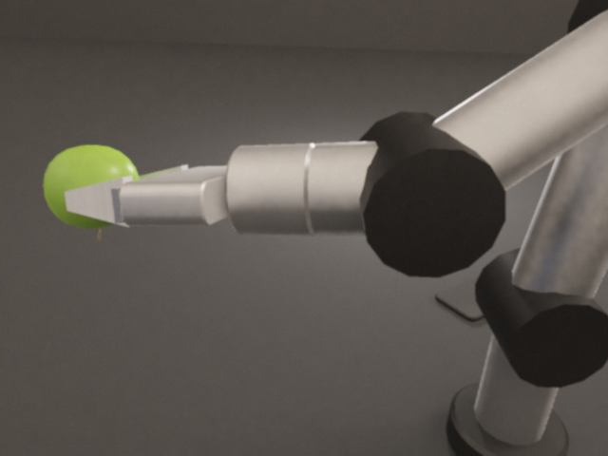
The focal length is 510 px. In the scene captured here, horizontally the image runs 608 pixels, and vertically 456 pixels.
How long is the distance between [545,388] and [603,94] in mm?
261

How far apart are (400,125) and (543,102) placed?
8.9 cm

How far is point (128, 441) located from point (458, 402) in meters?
0.34

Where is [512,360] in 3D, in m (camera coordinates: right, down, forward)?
(0.171, 0.109, 0.415)

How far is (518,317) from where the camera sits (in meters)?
0.41

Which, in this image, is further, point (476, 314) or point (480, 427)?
point (476, 314)

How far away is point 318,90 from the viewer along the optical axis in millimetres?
2241

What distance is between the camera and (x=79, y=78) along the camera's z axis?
2293mm

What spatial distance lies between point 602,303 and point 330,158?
2.087ft

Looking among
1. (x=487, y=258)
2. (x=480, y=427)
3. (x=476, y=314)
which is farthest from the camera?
(x=487, y=258)

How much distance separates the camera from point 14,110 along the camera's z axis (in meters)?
1.71

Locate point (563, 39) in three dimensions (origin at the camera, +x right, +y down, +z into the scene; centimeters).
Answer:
(17.4, -12.6, 33.8)

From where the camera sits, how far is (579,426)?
0.55 metres

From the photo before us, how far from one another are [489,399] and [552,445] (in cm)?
7.3

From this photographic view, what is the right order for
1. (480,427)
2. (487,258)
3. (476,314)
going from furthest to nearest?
(487,258) → (476,314) → (480,427)

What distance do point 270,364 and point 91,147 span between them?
34.6 centimetres

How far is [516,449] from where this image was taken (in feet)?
1.55

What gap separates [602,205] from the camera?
1.216 ft

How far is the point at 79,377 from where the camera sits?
58.3cm

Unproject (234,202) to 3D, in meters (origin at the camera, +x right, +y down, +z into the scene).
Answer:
(-0.047, -0.017, 0.342)

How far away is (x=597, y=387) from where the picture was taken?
0.60 metres
